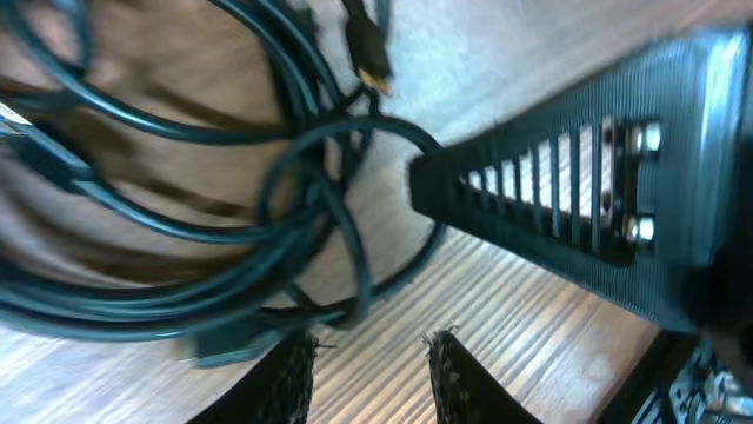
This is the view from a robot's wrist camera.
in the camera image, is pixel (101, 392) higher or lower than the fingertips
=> lower
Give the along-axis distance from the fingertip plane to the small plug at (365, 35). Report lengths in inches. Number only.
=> 4.1
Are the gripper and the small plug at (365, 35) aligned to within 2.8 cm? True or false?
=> false
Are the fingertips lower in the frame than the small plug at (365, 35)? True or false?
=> true
